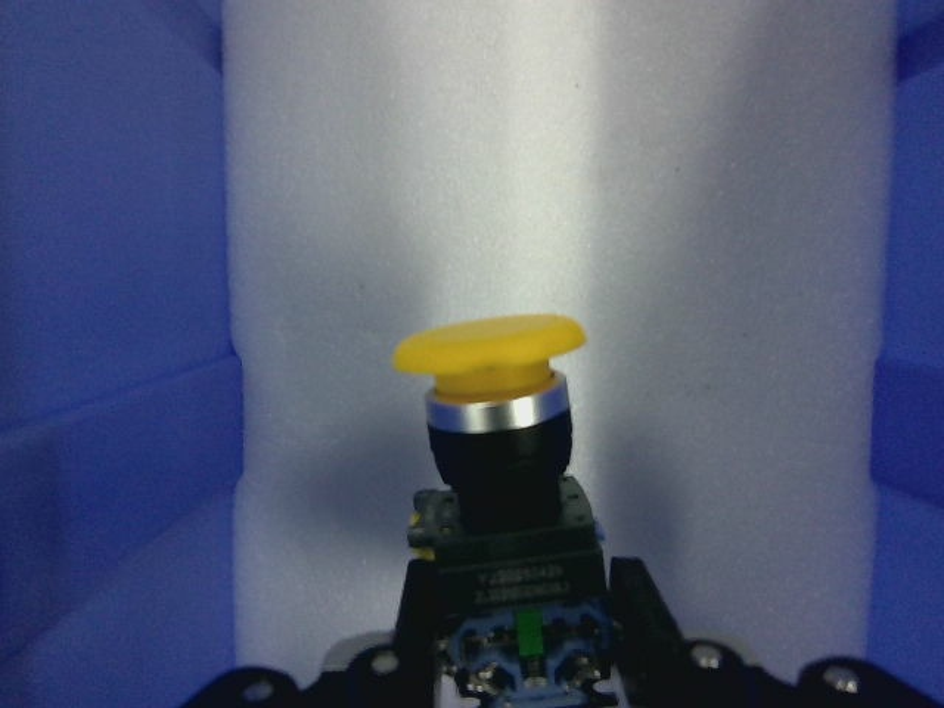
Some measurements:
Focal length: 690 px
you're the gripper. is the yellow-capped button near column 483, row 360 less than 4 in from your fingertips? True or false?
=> true
